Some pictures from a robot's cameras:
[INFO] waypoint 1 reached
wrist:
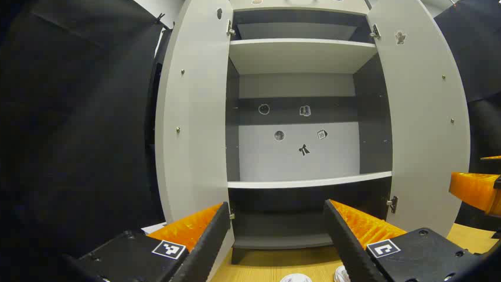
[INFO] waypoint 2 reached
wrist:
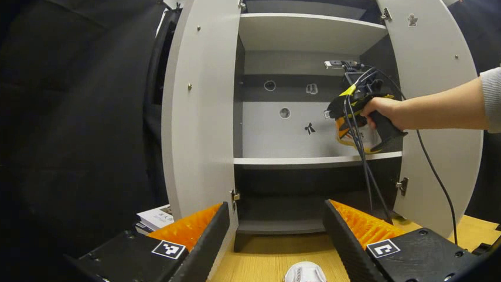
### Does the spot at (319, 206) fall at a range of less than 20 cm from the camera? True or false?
false

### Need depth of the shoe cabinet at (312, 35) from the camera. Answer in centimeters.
48.7

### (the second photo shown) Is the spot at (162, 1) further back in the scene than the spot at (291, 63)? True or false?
true

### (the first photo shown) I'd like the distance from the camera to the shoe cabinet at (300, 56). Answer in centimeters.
52.5

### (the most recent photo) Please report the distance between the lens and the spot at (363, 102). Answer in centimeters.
32.2

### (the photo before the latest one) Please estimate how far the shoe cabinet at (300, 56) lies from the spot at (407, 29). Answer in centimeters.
34.8

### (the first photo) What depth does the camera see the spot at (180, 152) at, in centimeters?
25.3

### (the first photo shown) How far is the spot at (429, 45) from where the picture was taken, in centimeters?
19.0

